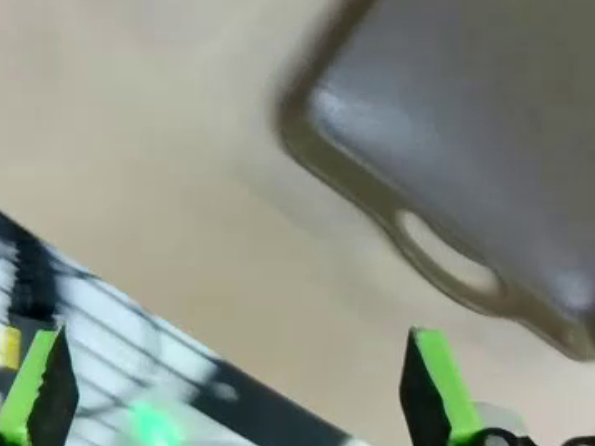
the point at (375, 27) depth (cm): 35
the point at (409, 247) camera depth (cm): 35
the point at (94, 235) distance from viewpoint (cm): 36
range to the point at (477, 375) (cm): 40
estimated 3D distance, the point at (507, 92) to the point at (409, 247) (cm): 12
